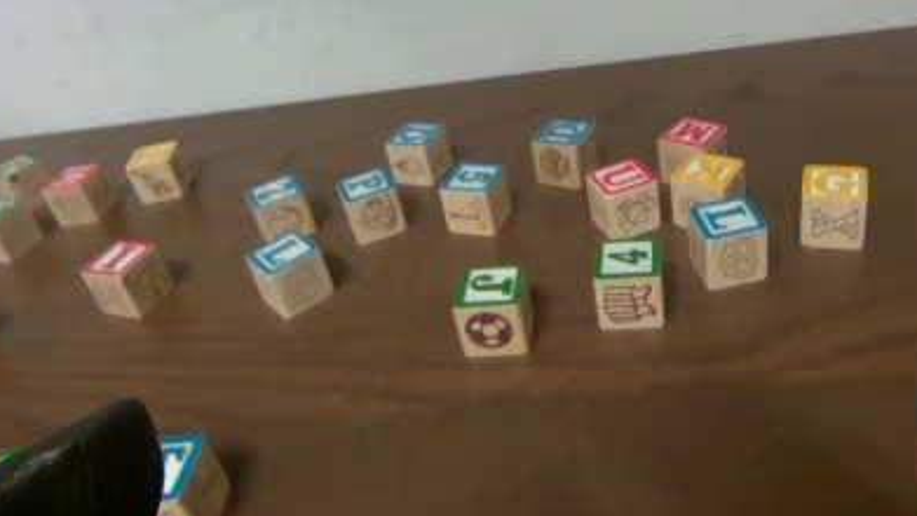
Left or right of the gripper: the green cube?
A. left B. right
A
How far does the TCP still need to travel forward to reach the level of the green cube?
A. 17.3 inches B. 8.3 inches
B
